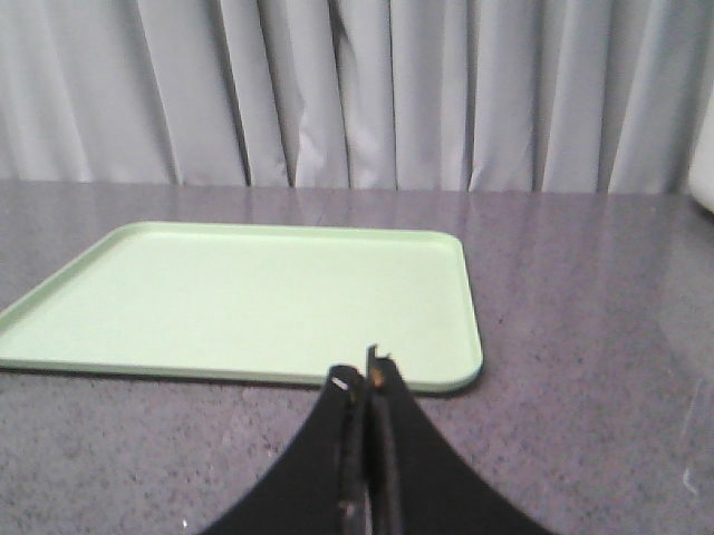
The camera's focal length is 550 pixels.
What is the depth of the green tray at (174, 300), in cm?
47.4
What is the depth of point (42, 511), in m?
0.286
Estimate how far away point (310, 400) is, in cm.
36.3
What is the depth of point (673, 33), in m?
0.671
